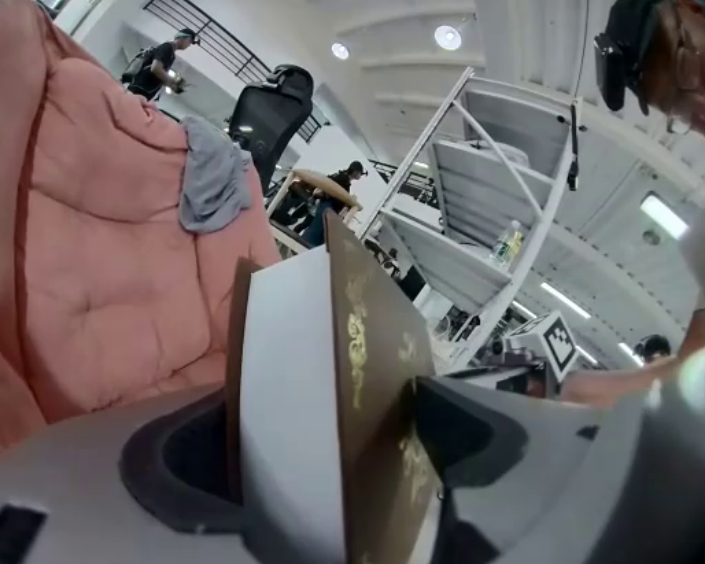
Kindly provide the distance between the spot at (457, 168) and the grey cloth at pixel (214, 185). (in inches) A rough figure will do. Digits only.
41
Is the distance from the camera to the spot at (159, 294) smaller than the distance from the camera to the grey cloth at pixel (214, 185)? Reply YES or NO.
YES.
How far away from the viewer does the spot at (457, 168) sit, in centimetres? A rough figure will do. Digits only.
89
